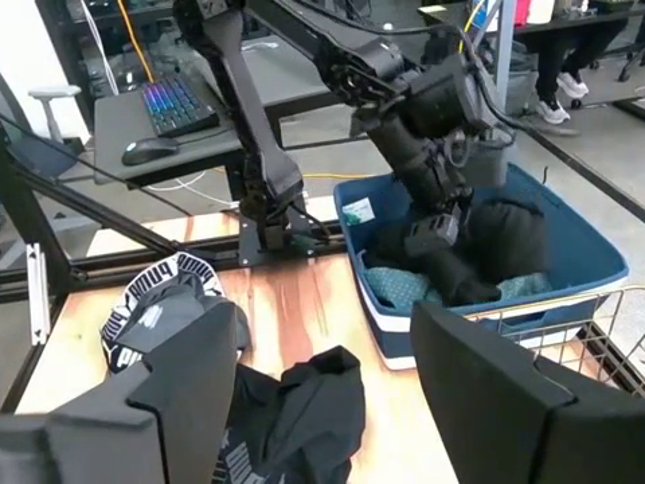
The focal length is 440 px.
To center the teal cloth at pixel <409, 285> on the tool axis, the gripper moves 136 millimetres to the right and 183 millimetres down.
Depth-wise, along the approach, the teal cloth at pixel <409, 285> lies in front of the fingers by 388 millimetres.
